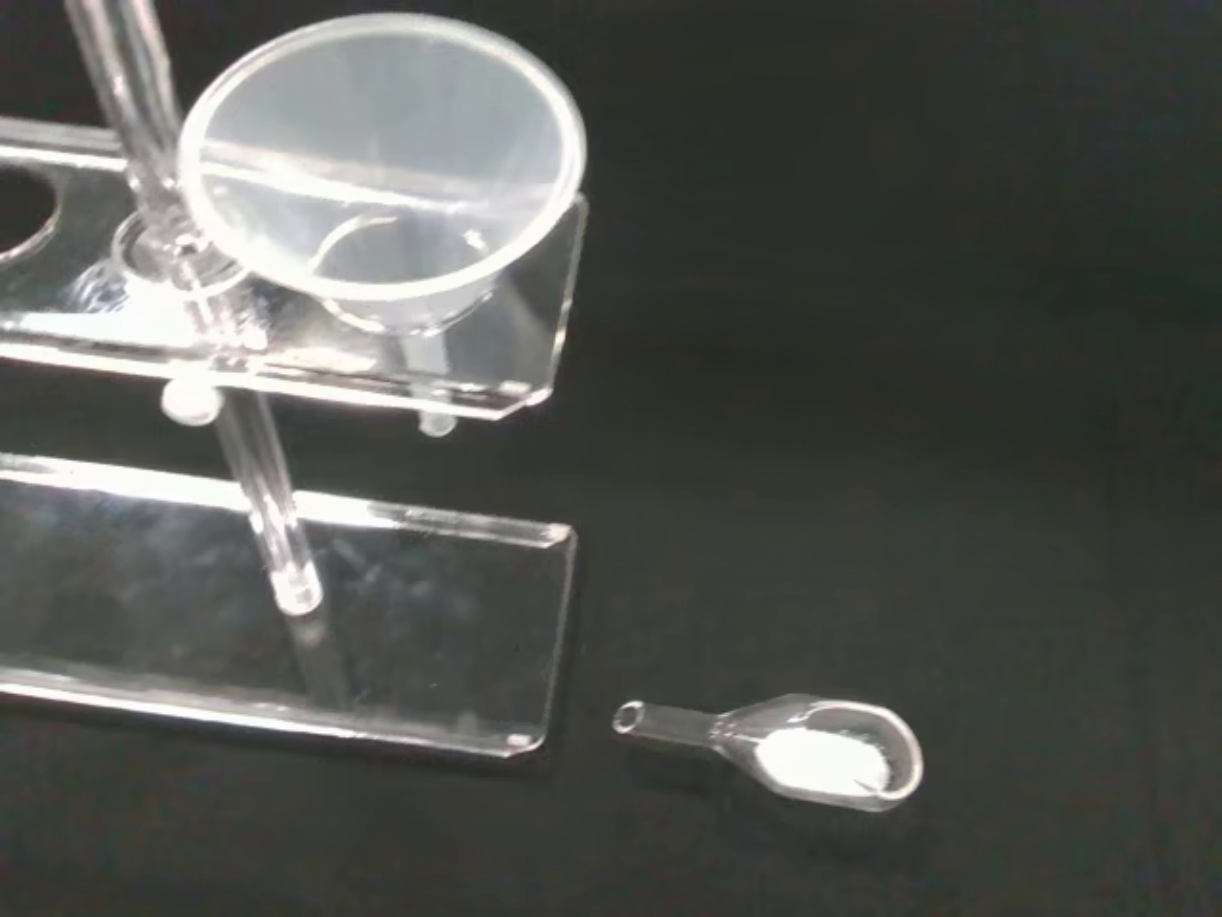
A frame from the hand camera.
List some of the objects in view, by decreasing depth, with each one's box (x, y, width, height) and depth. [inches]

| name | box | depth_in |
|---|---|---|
| glass weighing scoop | [613, 693, 311, 119] | 16.3 |
| white powder | [754, 728, 138, 69] | 16.2 |
| clear plastic funnel | [179, 13, 407, 319] | 12.2 |
| glass tube | [65, 0, 258, 613] | 10.0 |

